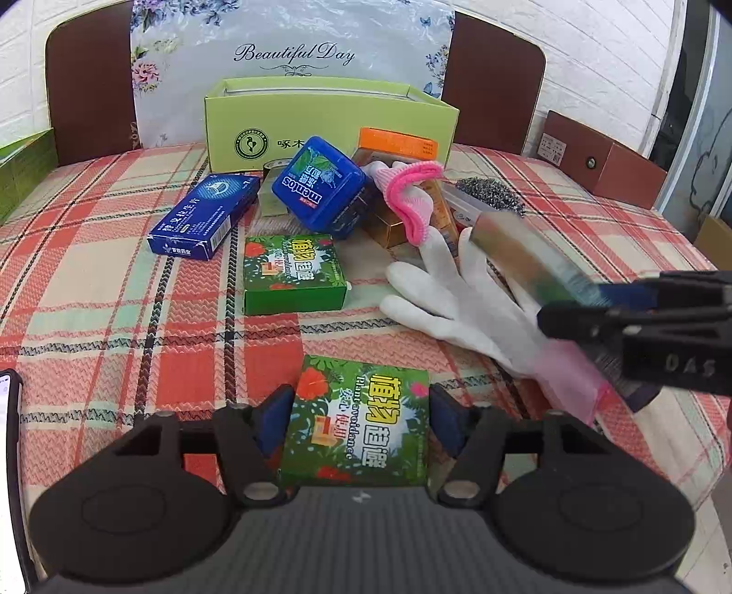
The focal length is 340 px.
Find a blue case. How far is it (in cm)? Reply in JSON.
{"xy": [324, 188], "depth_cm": 21.3}
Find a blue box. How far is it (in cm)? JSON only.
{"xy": [196, 225], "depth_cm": 22.6}
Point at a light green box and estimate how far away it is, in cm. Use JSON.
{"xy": [257, 118], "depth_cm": 29.2}
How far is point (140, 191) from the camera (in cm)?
29.0
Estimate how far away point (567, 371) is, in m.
0.153
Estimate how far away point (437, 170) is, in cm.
17.0
